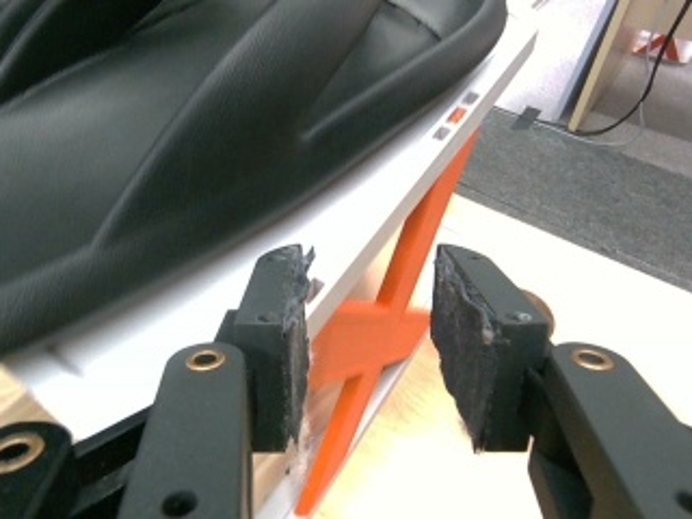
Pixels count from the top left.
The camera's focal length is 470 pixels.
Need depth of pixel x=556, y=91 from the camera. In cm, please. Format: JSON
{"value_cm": 160.3}
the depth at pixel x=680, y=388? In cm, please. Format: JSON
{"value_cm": 28.6}
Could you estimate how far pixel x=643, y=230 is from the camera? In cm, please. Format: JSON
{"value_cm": 120.0}
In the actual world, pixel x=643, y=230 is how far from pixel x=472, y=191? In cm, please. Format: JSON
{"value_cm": 43.1}
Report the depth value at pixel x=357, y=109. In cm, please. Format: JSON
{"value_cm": 15.7}
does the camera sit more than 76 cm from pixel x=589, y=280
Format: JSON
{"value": false}
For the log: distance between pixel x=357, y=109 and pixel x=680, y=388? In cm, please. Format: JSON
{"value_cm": 26.7}
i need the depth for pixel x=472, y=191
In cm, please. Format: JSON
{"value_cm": 131.8}
